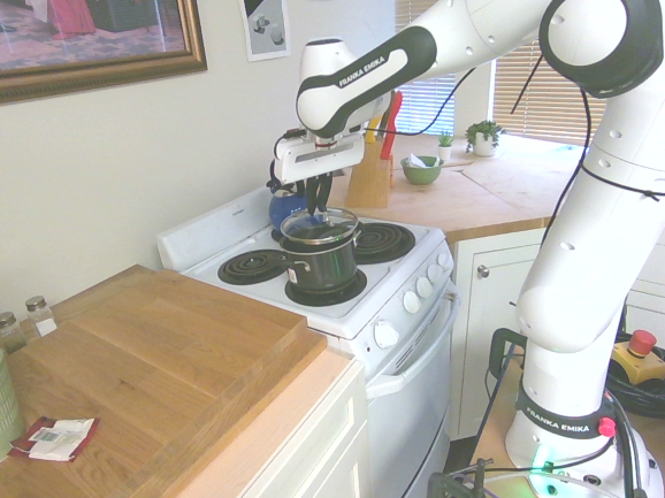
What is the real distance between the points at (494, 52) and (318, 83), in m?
0.25
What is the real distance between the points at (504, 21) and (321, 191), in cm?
49.9
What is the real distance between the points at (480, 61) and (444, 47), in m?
0.06
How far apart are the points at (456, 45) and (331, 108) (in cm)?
19.8
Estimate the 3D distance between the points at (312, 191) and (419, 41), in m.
0.42
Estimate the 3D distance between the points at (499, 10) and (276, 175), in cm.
48.0
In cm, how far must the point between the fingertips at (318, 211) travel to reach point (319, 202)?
2.9
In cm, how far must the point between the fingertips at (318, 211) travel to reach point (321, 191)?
5.0
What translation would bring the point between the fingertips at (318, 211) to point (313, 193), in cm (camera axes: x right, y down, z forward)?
-0.9, -3.4, -4.1
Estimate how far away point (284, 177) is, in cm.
88.1
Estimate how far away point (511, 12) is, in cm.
54.5
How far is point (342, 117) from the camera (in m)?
0.70
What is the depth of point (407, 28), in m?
0.61
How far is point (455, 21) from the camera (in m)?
0.59
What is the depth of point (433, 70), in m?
0.62
